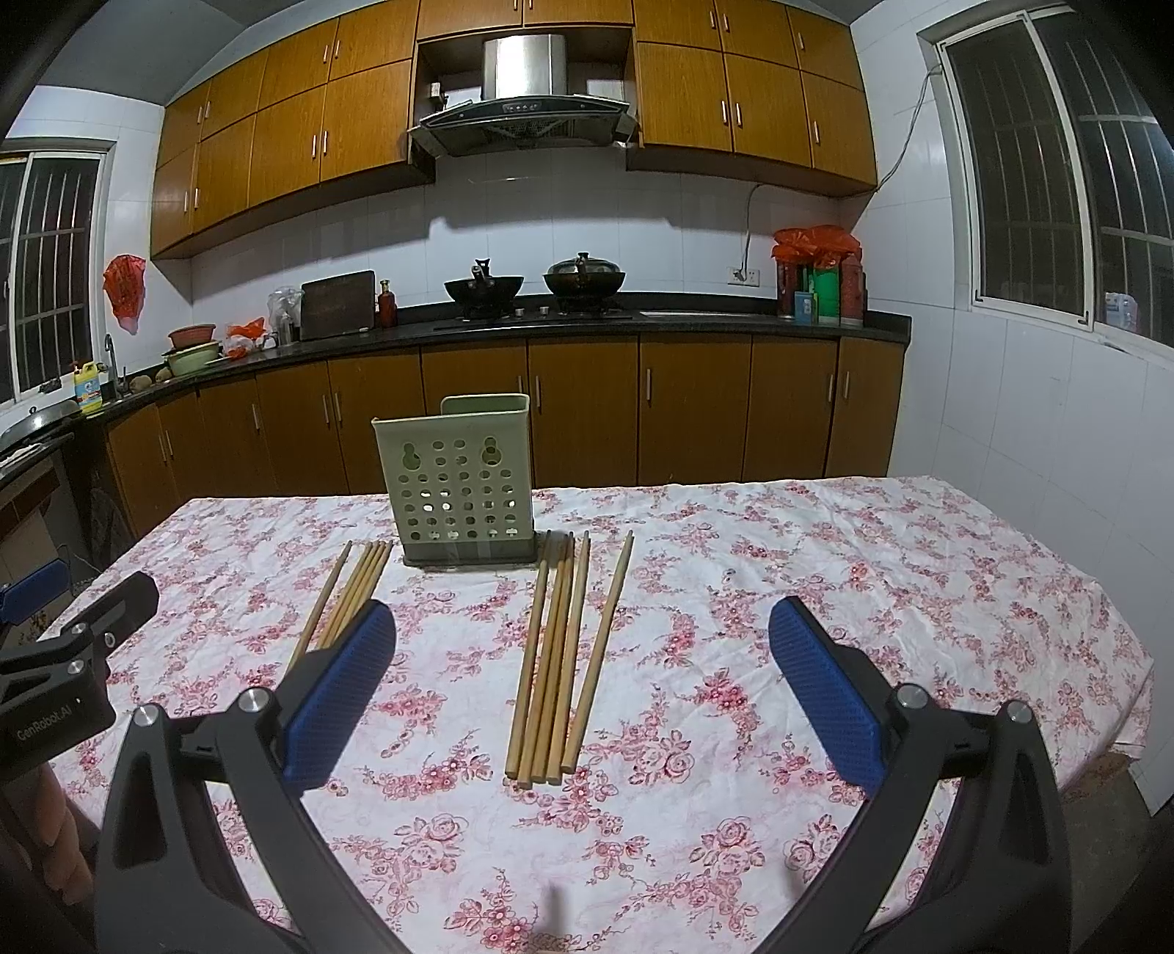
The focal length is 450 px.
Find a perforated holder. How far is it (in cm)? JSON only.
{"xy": [454, 468], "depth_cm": 37.0}
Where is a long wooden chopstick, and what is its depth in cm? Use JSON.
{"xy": [585, 544], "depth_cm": 42.8}
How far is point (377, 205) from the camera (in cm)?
172.6
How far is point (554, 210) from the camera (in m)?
1.796
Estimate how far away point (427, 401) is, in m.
1.533
